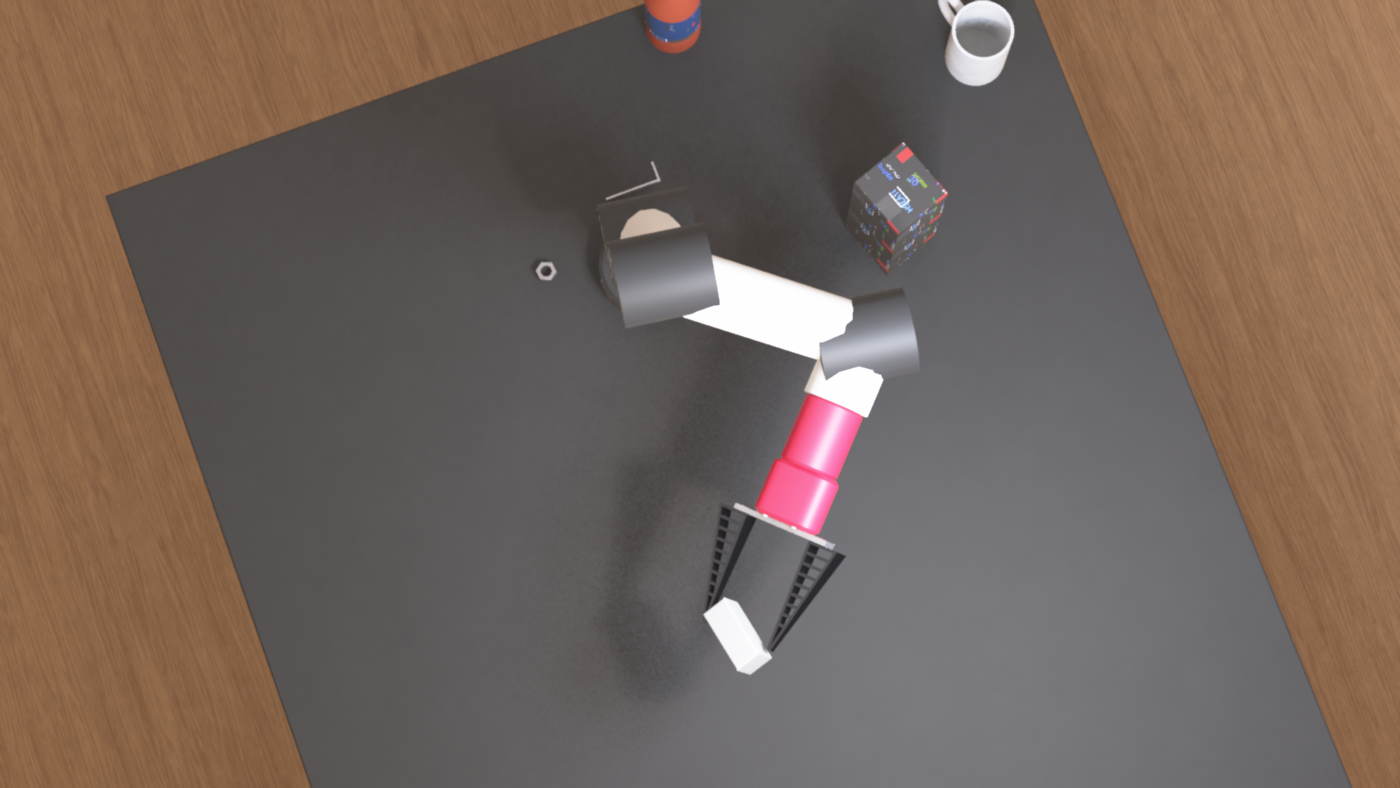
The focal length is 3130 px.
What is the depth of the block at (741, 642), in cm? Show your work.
Actual span ≈ 7.6 cm
Opposite edges: (717, 603), (757, 668)
Span in the image = √((757 - 717)² + (668 - 603)²) = 76 px
Depth = focal length · actual span / span in the image = 3130 · 7.6 / 76 = 313.0 cm
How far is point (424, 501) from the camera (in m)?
3.359
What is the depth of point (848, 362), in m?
3.060
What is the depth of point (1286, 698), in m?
3.322
